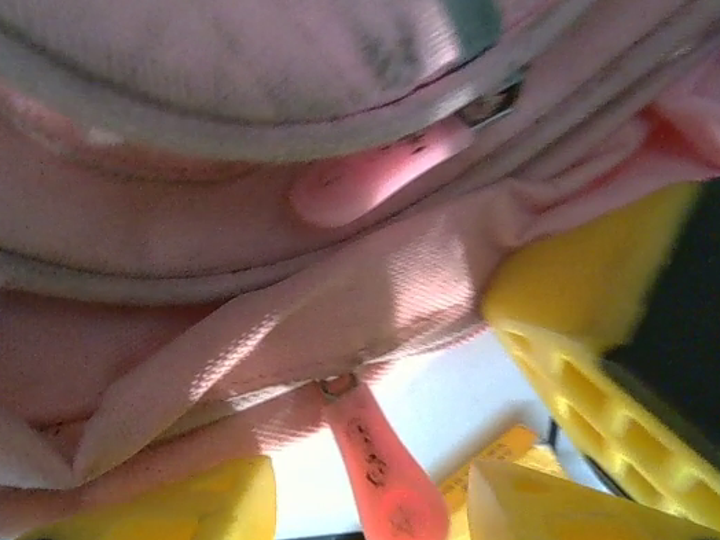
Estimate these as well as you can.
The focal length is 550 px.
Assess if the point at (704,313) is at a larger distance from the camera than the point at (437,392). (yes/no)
no
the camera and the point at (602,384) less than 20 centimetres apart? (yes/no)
yes
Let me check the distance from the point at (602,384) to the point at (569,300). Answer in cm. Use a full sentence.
In the real scene, the point at (602,384) and the point at (569,300) are separated by 1.4 centimetres, point to point.
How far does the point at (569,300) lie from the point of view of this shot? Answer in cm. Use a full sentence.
The point at (569,300) appears at a camera distance of 8.6 centimetres.
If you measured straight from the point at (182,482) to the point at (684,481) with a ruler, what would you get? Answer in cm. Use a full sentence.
distance from the point at (182,482) to the point at (684,481) is roughly 7.2 centimetres
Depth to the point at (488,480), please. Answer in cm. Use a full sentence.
The camera sees the point at (488,480) at a depth of 8.1 centimetres.
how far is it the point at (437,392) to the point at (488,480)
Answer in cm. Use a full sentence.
The 3D distance between the point at (437,392) and the point at (488,480) comes to 6.5 centimetres.
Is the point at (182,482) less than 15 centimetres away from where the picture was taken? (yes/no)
yes
